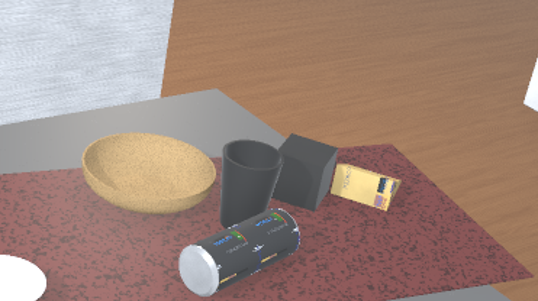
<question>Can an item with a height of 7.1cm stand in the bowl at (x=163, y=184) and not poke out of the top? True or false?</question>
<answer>false</answer>
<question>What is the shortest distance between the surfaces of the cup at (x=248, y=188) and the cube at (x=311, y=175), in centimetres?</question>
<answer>4.2cm</answer>
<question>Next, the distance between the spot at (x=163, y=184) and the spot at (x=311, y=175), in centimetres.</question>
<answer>16.9cm</answer>
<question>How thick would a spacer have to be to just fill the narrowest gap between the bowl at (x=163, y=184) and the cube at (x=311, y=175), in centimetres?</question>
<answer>6.9cm</answer>
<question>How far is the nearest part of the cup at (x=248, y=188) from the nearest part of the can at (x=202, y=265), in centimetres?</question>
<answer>1.3cm</answer>
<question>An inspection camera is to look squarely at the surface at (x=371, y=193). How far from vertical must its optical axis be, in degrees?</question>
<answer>90°</answer>
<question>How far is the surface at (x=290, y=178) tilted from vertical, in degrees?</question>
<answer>0°</answer>
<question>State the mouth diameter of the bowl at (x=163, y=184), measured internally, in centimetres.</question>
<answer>14.3cm</answer>
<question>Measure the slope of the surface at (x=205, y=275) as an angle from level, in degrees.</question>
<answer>89°</answer>
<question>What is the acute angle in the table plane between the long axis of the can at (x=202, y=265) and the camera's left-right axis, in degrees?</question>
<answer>49°</answer>
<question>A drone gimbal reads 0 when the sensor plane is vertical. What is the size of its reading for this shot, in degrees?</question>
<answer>27°</answer>
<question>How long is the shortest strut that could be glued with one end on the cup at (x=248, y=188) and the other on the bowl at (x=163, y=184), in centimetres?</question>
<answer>1.1cm</answer>
